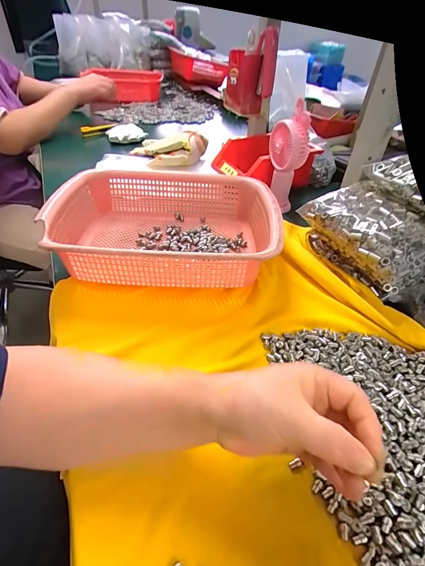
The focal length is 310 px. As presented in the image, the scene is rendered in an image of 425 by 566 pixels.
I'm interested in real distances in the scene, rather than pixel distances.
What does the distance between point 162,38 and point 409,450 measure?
168.1 centimetres

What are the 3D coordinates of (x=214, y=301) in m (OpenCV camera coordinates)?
(0.002, 0.024, 0.395)

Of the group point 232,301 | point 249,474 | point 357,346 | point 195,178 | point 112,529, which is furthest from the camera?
point 195,178

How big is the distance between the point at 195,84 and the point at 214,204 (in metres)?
1.132

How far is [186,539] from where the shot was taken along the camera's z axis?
217 millimetres

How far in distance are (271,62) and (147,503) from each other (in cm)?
65.4

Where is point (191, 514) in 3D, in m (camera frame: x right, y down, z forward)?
(-0.015, 0.169, 0.226)

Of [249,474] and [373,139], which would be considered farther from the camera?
[373,139]

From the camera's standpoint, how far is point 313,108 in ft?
2.769

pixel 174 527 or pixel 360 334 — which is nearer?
pixel 174 527

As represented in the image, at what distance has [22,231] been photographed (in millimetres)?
828

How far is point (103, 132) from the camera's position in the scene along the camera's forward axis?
85.5cm

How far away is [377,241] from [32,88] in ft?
3.952

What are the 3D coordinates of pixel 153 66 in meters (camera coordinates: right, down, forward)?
(-0.279, -1.027, 1.476)

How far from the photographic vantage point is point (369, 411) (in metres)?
0.197

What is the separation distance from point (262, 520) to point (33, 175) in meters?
1.119

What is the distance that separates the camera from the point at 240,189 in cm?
49.8

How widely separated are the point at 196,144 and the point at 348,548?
0.675 m

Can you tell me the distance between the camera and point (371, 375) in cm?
30.9

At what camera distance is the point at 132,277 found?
0.375 m

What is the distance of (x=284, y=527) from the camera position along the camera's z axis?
228mm

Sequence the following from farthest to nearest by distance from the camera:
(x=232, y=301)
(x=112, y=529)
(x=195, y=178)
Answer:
(x=195, y=178)
(x=232, y=301)
(x=112, y=529)

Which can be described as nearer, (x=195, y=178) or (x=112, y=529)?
(x=112, y=529)
